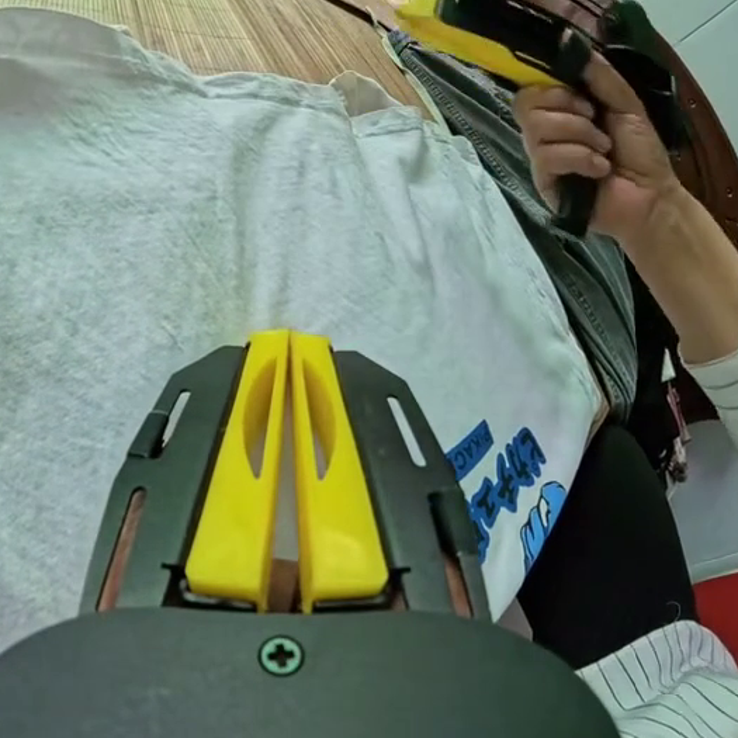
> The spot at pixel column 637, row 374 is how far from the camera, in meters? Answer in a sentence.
From the viewpoint of this photo, the spot at pixel column 637, row 374 is 0.736 meters away.
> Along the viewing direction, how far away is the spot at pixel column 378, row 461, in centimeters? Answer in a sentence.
Relative to the camera, the spot at pixel column 378, row 461 sits at a depth of 8.7 centimeters.
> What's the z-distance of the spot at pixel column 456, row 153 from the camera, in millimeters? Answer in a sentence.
The estimated depth of the spot at pixel column 456, row 153 from the camera is 543 millimeters.
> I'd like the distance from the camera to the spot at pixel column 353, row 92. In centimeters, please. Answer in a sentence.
The range from the camera to the spot at pixel column 353, row 92 is 40.3 centimeters.
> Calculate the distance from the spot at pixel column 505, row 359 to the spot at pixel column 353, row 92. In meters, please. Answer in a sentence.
Taking depth into account, the spot at pixel column 505, row 359 and the spot at pixel column 353, row 92 are 0.347 meters apart.
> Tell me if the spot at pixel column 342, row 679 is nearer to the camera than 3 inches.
Yes
